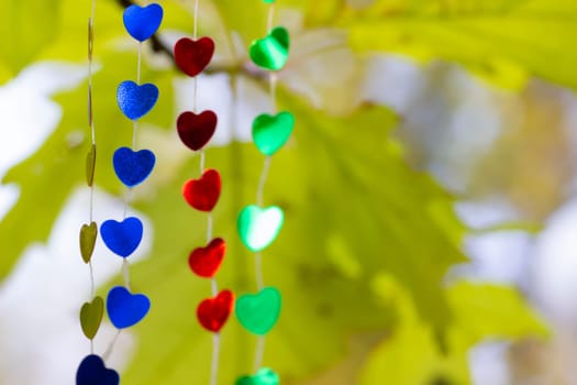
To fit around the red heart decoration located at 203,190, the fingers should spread 0.015 m.
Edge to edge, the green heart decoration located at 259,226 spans 0.016 m.
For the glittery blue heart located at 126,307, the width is 0.014 m.
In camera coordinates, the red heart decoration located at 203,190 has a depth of 0.360 m.
